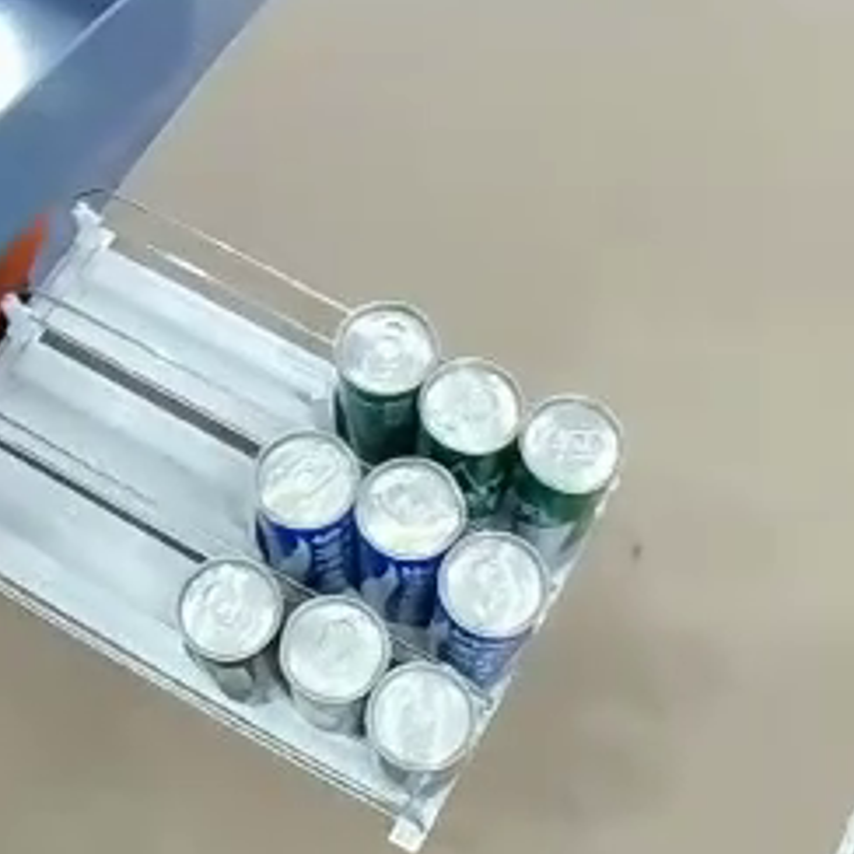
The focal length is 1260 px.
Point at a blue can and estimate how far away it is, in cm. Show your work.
Location: (407, 498)
Edge pixels: (358, 542), (453, 542)
Span in the image = 453 - 358 = 95 px
Physical span ≈ 4.4 cm
Distance from the camera = focal length * physical span / span in the image = 1260 * 4.4 / 95 = 58.4 cm
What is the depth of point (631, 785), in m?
0.713
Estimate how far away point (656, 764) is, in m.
0.718
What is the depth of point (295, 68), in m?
0.824
